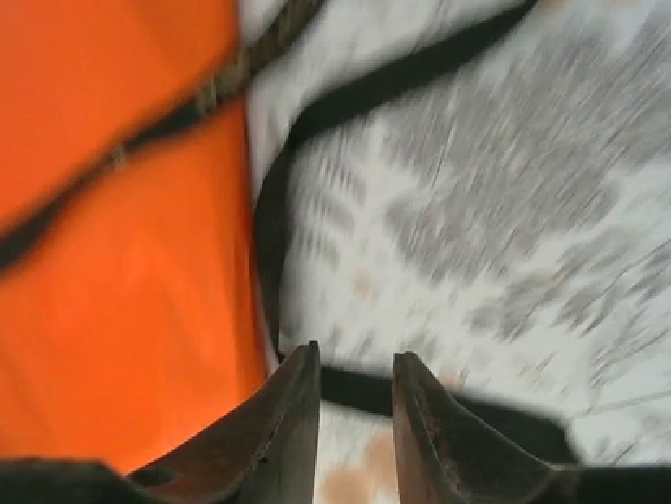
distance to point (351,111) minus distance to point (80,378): -2 inches
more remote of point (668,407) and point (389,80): point (389,80)
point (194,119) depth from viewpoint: 13 inches
